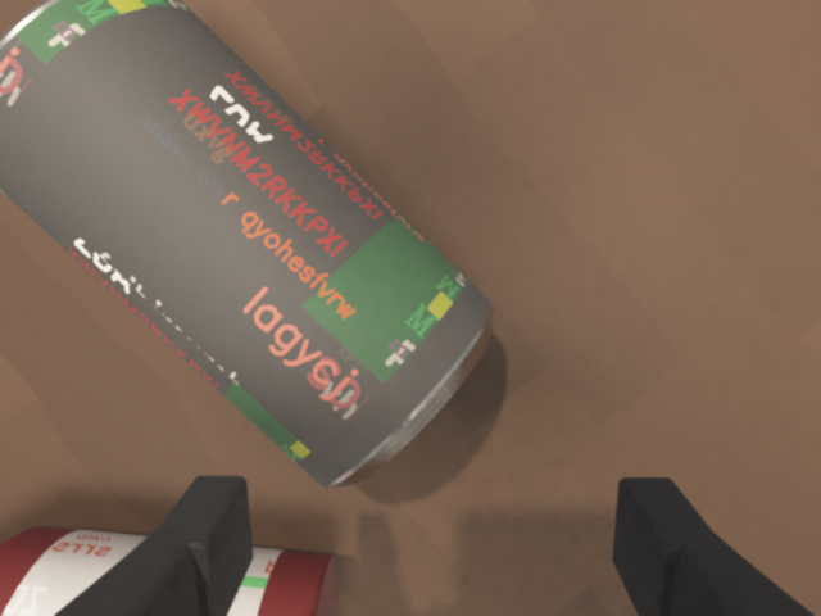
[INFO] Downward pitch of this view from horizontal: 85°
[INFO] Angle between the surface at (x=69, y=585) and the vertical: 25°
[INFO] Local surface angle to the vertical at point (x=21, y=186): 48°
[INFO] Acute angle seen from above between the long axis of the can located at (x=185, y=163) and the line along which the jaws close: 44°
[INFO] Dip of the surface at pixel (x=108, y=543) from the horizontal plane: 84°
